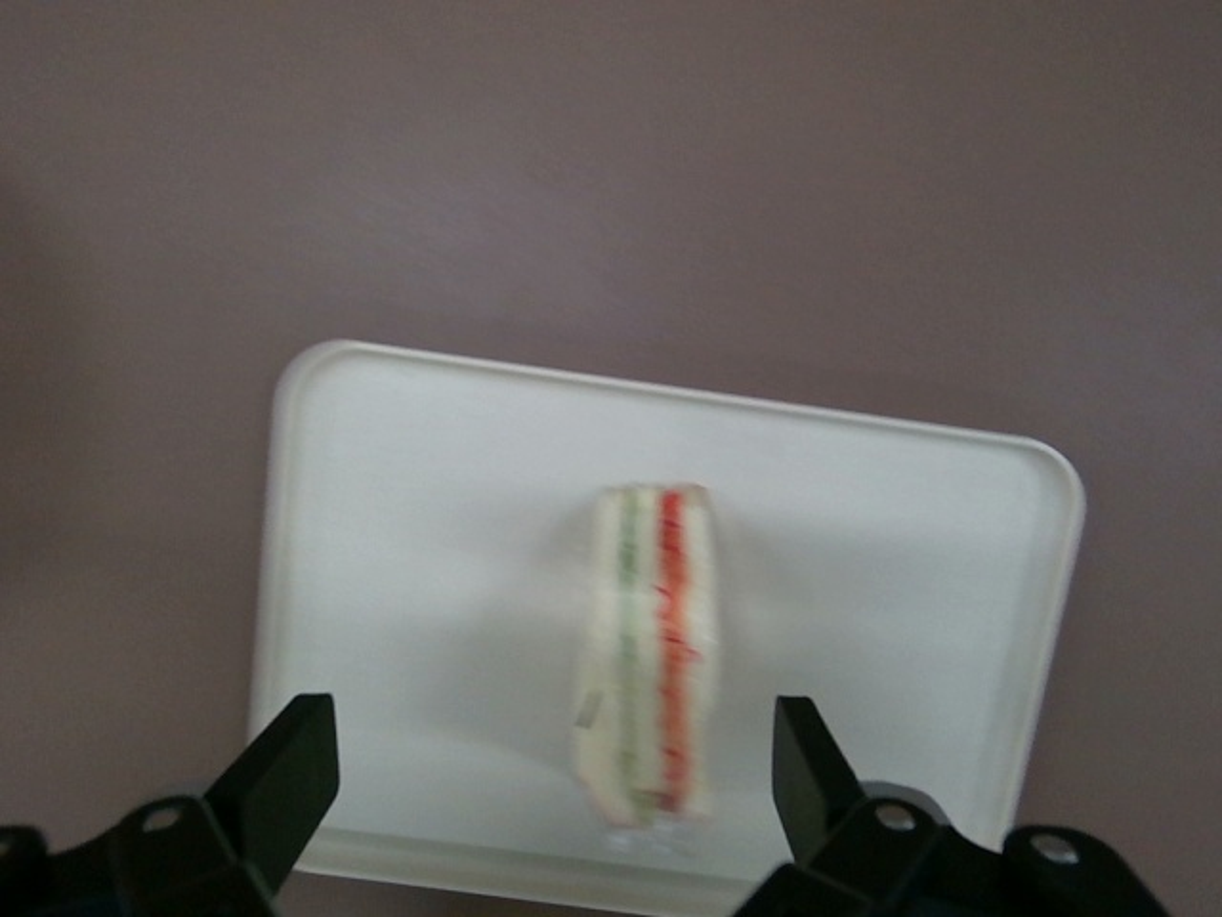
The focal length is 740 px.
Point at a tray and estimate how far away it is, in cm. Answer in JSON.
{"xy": [898, 553], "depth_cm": 35.9}
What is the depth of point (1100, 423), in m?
0.354
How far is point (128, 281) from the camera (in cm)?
34.2
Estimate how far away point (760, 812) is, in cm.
37.5
